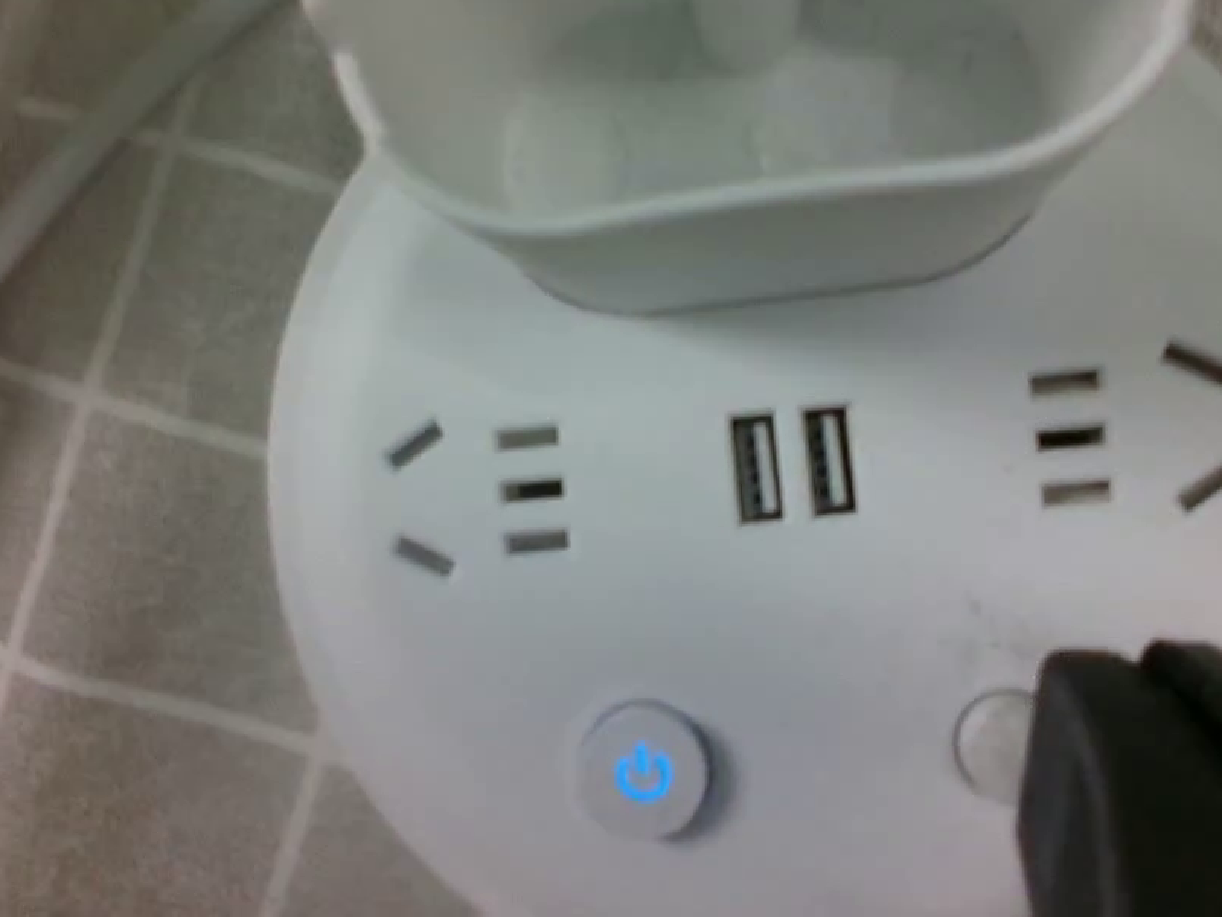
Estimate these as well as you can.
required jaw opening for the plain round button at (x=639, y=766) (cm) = 1.5
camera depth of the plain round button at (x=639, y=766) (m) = 0.161
